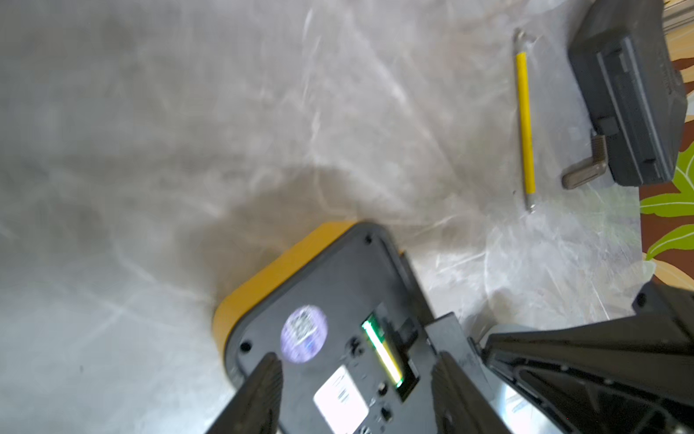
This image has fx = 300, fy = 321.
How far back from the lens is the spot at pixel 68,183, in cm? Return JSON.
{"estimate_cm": 12.7}
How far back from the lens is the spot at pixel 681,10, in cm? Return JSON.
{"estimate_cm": 48.5}
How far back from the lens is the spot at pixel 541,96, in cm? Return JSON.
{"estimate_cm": 33.6}
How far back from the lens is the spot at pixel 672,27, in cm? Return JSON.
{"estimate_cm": 50.2}
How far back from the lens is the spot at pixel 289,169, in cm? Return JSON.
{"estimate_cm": 17.7}
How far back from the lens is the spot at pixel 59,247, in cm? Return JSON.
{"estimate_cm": 12.6}
